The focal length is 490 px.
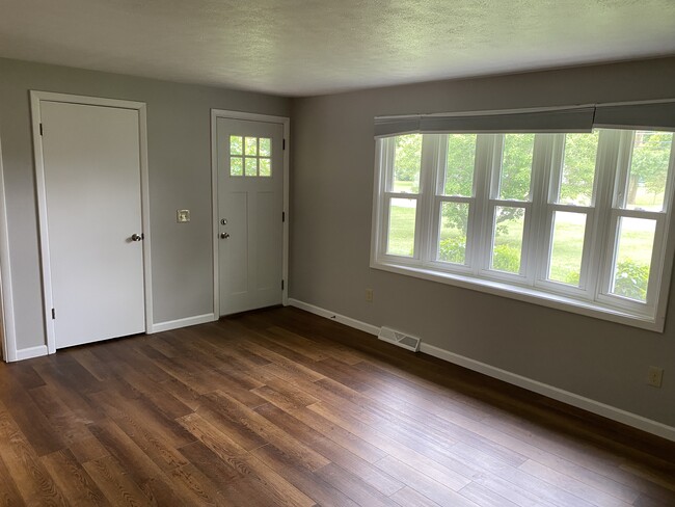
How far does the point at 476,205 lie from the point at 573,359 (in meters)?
1.32

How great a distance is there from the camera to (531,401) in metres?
3.34

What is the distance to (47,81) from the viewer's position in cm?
363

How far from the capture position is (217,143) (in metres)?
4.64

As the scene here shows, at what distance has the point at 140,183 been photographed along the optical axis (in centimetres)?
418

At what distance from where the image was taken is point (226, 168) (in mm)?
4754

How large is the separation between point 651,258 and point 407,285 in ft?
6.11

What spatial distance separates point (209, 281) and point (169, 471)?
8.21 ft

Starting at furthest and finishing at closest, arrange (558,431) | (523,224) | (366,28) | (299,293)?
(299,293) → (523,224) → (558,431) → (366,28)

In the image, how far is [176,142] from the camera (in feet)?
14.3

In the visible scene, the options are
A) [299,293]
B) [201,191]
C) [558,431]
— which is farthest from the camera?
[299,293]

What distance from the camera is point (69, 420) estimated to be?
9.63ft

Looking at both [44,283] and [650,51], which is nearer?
[650,51]

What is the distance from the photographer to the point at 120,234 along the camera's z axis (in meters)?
4.14

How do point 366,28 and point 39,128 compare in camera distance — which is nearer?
point 366,28

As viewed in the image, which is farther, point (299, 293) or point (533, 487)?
point (299, 293)

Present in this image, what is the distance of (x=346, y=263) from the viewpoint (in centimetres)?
482

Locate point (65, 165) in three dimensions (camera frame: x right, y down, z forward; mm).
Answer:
(-2115, -683, 3781)

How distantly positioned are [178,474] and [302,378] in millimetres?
1308

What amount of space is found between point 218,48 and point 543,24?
5.85ft

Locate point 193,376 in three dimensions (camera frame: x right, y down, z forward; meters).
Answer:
(-1.07, 0.91, 3.60)

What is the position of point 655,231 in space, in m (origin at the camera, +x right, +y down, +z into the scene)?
(1.93, -0.14, 2.95)

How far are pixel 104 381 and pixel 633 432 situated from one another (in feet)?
11.5
